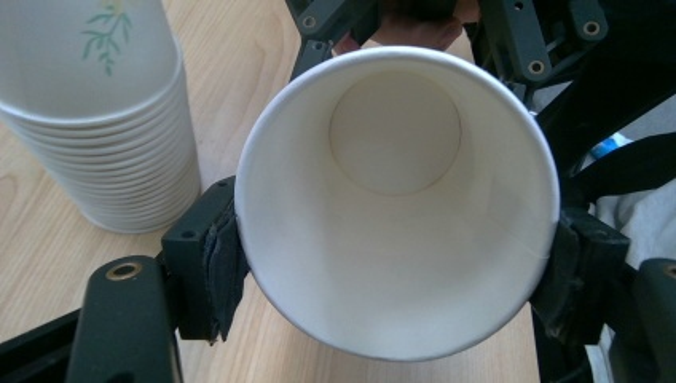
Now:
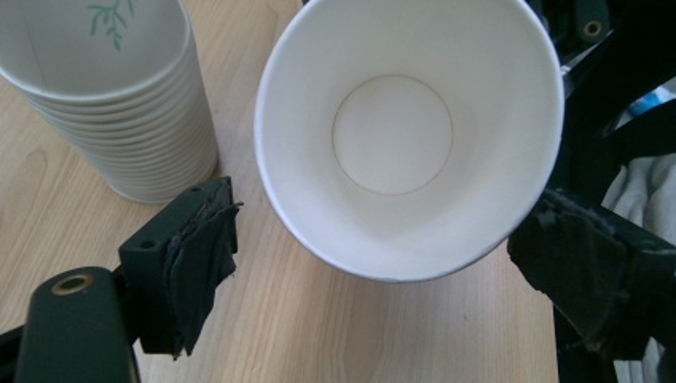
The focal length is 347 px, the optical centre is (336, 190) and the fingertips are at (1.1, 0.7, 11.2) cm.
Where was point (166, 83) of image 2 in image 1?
[154, 111]
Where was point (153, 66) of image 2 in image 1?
[142, 93]
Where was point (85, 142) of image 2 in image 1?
[62, 167]
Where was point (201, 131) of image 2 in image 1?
[184, 161]
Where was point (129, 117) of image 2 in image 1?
[112, 142]
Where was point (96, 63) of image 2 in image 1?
[84, 86]
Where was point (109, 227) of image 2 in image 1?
[79, 257]
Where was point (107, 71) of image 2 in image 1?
[95, 95]
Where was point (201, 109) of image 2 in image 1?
[186, 138]
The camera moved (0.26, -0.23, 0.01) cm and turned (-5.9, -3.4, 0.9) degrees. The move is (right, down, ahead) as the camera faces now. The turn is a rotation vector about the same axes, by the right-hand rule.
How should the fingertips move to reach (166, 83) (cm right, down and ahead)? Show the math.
Match in image 1: (154, 111)
Lens distortion: small
With the camera's turn undone = (154, 111) rotated by (5.9, 3.4, -0.9) degrees = (173, 78)
Disparity in x = 173 - 166 = 7 px, too small to triangulate
Estimated depth: about 14.0 cm
Right of the camera = (x - centre x) * depth / focal length = (166 - 336) * 14.0 / 347 = -6.9 cm
Down from the camera = (y - centre y) * depth / focal length = (83 - 190) * 14.0 / 347 = -4.3 cm
Offset = (right, down, depth) - fingertips = (-6.9, -4.3, 14.0) - (1.1, 0.7, 11.2) = (-8.0, -5.0, 2.8) cm
Between the fingers? no
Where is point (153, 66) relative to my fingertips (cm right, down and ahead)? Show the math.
Match in image 1: (142, 93)
Lens distortion: small
With the camera's turn undone = (142, 93) rotated by (5.9, 3.4, -0.9) degrees = (160, 60)
Disparity in x = 160 - 153 = 7 px, too small to triangulate
Estimated depth: about 13.1 cm
Right of the camera = (x - centre x) * depth / focal length = (153 - 336) * 13.1 / 347 = -6.9 cm
Down from the camera = (y - centre y) * depth / focal length = (66 - 190) * 13.1 / 347 = -4.7 cm
Offset = (right, down, depth) - fingertips = (-6.9, -4.7, 13.1) - (1.1, 0.7, 11.2) = (-8.0, -5.4, 1.9) cm
Between the fingers? no
